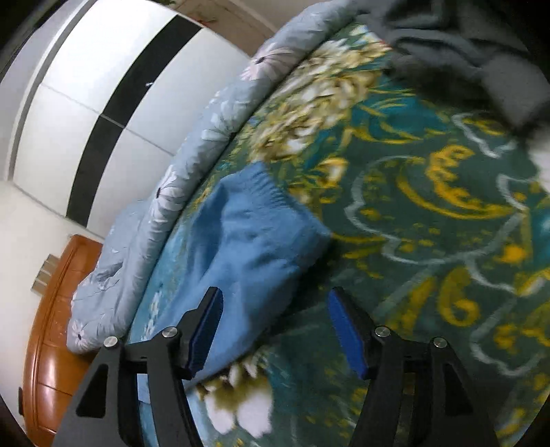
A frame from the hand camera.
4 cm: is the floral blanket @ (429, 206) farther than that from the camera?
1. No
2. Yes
2
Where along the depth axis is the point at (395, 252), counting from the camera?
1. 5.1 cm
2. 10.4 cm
2
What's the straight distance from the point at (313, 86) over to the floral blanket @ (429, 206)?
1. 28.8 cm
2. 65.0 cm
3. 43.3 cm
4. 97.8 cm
1
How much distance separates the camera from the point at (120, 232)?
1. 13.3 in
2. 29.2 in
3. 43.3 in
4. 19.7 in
3
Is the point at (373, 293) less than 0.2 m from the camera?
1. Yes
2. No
1
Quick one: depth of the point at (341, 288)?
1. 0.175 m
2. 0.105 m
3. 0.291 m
2
